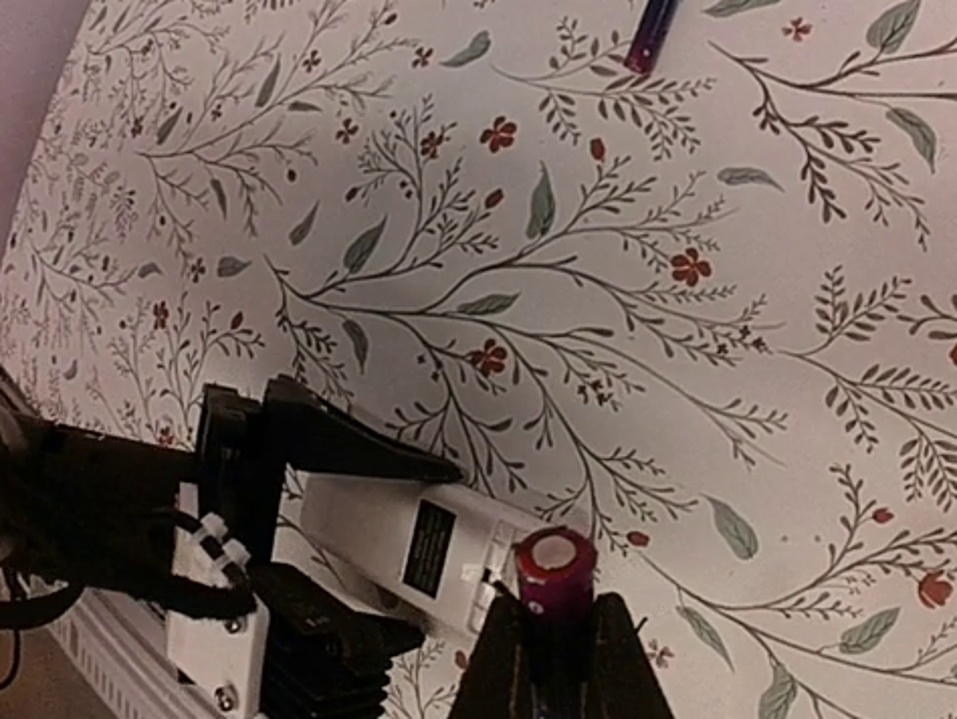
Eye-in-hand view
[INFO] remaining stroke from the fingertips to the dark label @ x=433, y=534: 12 cm
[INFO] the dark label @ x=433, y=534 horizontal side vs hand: Left
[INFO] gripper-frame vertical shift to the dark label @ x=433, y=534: 11 cm down
